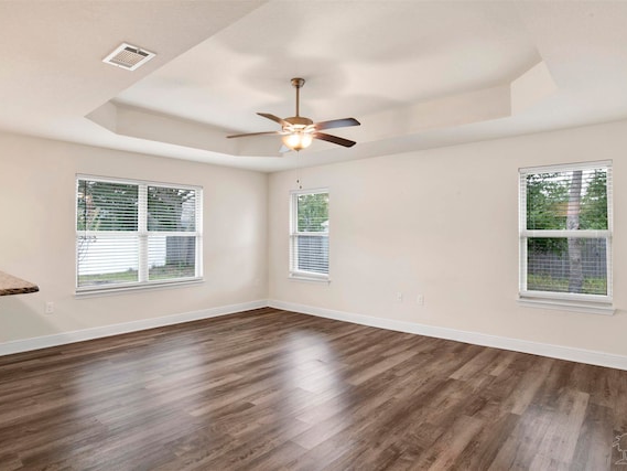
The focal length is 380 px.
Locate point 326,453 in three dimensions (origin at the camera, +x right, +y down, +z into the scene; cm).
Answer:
(8, 131, 227)

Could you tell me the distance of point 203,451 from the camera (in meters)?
2.31

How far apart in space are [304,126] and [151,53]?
1372 mm

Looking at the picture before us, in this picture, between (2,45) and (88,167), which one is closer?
(2,45)

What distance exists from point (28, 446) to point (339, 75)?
3564 mm

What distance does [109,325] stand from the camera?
5023 mm

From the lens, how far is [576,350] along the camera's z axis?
3.93 metres

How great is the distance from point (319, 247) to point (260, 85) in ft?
10.5

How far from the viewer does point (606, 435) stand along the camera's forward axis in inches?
97.1

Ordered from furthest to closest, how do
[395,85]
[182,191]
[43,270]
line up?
1. [182,191]
2. [43,270]
3. [395,85]

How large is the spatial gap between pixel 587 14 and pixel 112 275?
5463 millimetres

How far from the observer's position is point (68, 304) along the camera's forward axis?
15.4 feet

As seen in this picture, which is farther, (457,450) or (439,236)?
(439,236)

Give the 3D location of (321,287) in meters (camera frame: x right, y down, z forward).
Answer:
(0.13, 0.85, 6.23)

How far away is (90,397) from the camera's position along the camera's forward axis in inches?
122

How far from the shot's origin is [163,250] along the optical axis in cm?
568

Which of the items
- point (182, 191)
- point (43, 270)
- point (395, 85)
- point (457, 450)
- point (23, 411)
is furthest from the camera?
point (182, 191)

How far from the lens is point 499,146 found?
14.5 ft

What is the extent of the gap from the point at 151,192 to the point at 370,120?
3.26m

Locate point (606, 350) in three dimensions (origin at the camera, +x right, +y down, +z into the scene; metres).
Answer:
(2.98, 1.17, 3.78)

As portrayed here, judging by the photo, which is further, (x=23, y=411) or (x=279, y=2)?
(x=23, y=411)

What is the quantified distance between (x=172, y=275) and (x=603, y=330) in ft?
18.0

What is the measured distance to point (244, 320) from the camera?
5881mm
